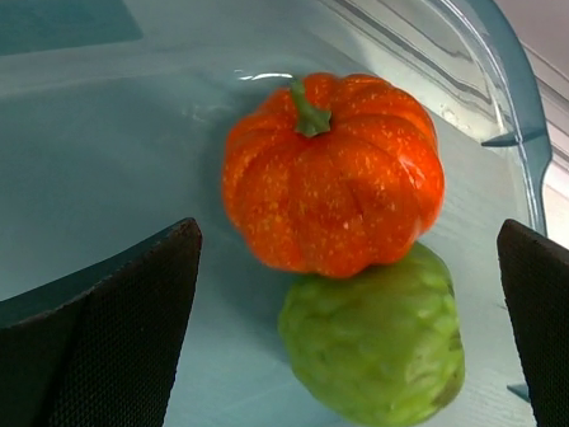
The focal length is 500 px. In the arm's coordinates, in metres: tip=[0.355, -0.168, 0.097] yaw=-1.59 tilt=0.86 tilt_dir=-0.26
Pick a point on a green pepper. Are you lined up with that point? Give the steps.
Green pepper: at (372, 339)
Going straight down, the gripper lands at: (334, 252)
Gap right in the picture ≈ 0.014 m
Gap up in the picture ≈ -0.031 m
Picture right, in the arm's axes = (cos(yaw), sin(yaw)) = (cos(-1.59), sin(-1.59)) = (-0.019, -1.000)
Picture up, in the arm's axes = (-sin(yaw), cos(yaw)) = (1.000, -0.019)
Move = gap right * picture right + gap up * picture up = 0.014 * (-0.019, -1.000) + (-0.031) * (1.000, -0.019) = (-0.031, -0.013) m
Goal = tip + move = (0.355, -0.168) + (-0.031, -0.013) = (0.324, -0.181) m
Length of the move = sqrt((-0.031)^2 + (-0.013)^2) = 0.034 m
Lined up (within 0.02 m)? 0.034 >= 0.02, so no
